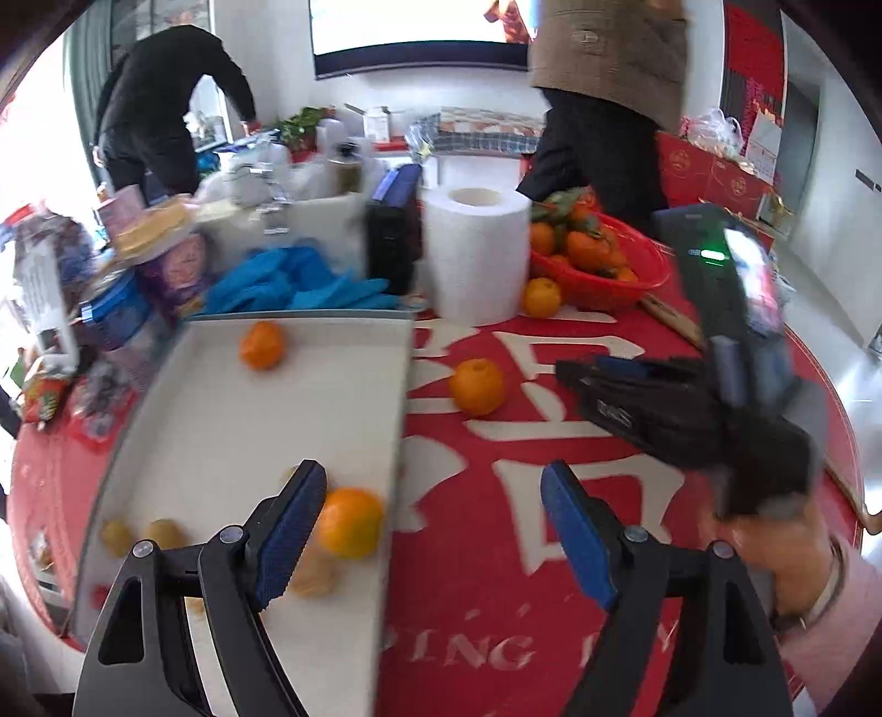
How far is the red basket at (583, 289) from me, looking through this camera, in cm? About 26.1 centimetres
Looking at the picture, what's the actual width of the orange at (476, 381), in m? About 0.034 metres
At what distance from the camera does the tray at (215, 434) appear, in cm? About 20.7 centimetres
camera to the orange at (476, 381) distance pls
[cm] About 20.3 centimetres
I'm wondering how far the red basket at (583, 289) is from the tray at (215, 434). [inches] About 12.2 inches
